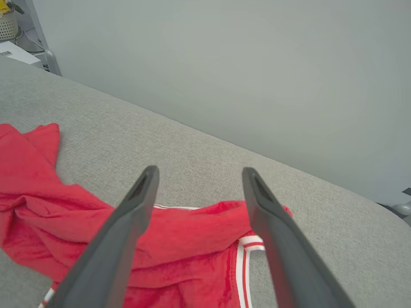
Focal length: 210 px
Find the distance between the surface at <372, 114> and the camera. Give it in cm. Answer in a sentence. In this image, the depth of the surface at <372, 114> is roughly 43.3 cm.
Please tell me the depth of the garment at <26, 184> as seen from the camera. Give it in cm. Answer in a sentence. The picture puts the garment at <26, 184> at a depth of 21.0 cm.
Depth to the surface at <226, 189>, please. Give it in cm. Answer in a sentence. The surface at <226, 189> lies at roughly 31.0 cm from the camera.
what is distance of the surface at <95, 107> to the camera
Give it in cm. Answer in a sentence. The surface at <95, 107> is at a depth of 37.6 cm.
